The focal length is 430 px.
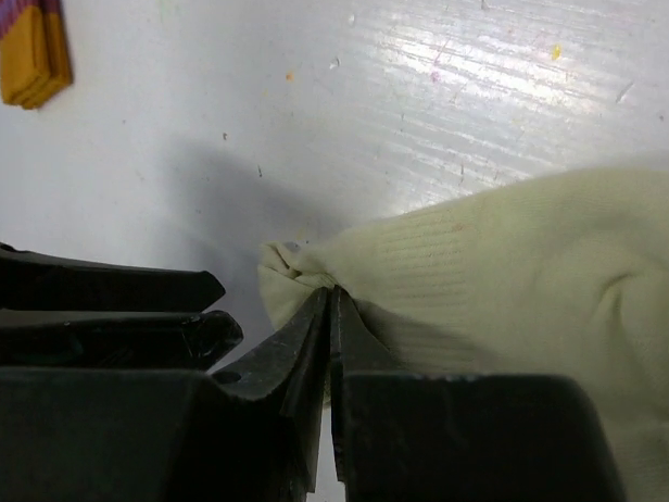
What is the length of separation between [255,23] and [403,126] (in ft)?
0.253

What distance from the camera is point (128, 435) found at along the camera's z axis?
3.2 centimetres

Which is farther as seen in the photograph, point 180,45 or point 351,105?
point 180,45

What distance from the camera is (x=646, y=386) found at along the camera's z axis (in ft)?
0.311

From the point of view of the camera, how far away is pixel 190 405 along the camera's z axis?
3.3cm

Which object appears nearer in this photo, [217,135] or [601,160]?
[601,160]

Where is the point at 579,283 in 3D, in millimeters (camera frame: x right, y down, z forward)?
(59, 8, 101)

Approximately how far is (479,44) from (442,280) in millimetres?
65

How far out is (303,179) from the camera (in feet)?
0.520

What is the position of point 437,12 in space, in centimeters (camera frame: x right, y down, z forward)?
(2.9, -6.7, 11.7)

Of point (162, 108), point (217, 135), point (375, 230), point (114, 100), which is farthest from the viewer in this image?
point (114, 100)

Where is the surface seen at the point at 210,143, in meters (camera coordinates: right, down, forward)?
(-0.055, -0.047, 0.190)

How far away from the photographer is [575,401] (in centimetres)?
3.3

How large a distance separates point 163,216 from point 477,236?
0.168 m

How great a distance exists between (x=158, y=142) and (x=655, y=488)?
0.756 feet

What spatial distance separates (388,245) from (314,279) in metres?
0.034

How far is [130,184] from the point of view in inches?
9.45

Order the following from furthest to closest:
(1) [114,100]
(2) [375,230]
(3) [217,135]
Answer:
(1) [114,100] > (3) [217,135] > (2) [375,230]

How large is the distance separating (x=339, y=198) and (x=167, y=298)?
0.090m

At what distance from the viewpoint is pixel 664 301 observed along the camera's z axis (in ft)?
0.297

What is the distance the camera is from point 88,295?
0.171 meters

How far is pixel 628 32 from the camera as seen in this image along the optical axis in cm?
9.1
